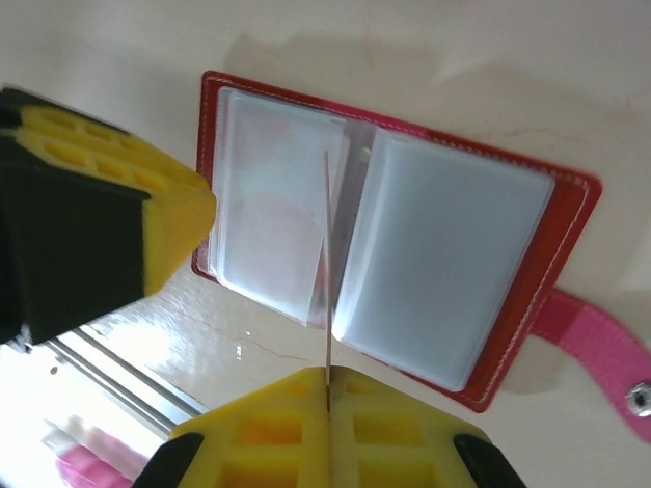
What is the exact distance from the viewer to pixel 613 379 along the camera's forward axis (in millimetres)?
144

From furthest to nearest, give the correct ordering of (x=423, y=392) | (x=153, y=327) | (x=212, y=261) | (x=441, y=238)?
(x=153, y=327) > (x=212, y=261) > (x=423, y=392) > (x=441, y=238)

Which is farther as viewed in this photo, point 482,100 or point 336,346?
point 336,346

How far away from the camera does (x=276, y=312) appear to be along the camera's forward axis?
210 mm

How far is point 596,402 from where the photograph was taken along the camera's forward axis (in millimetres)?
151

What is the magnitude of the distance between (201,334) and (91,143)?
0.143 m

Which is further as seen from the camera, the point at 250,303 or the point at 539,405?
the point at 250,303

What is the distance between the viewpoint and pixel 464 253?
0.478 ft

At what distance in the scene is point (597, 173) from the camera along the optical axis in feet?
0.417

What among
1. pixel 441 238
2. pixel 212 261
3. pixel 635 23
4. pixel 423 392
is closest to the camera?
pixel 635 23

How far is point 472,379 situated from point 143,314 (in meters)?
0.205

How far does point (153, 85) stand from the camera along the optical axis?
196mm

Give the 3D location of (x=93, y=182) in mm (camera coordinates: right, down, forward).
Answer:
(-63, -17, 109)

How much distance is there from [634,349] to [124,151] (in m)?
0.187

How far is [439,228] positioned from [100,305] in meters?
0.115

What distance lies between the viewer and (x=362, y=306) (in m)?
0.172

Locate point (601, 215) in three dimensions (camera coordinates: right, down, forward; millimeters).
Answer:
(89, -9, 130)

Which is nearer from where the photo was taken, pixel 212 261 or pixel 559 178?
pixel 559 178

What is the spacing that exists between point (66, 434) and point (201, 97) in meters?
0.370

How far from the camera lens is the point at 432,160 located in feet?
0.466

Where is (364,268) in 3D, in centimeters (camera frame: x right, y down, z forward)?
(1.6, 1.0, 16.6)

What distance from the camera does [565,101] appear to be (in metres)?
0.125

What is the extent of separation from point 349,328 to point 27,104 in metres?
0.142
